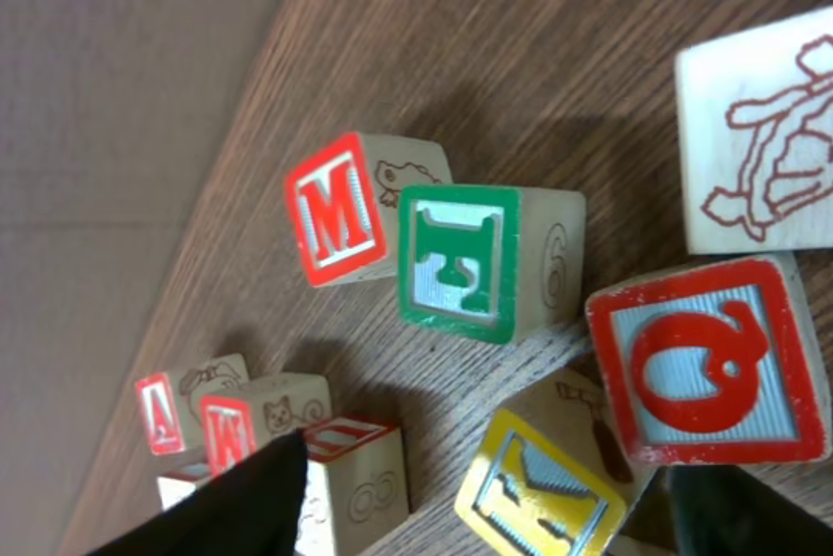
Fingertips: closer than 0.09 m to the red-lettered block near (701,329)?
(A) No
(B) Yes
B
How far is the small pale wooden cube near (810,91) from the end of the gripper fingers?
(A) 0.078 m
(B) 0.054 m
A
